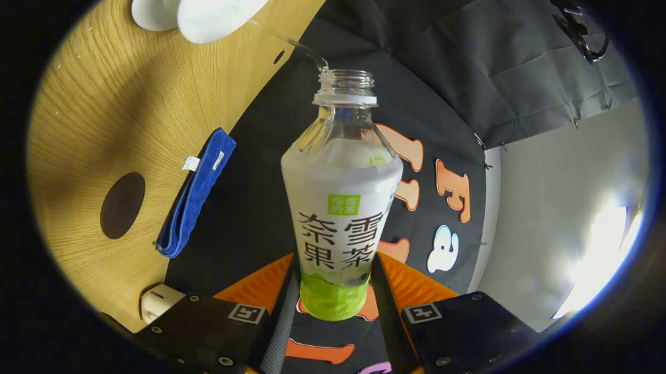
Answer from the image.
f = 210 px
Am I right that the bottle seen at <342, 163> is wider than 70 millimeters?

no

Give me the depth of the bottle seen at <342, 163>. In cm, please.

About 7.7 centimeters from the camera.

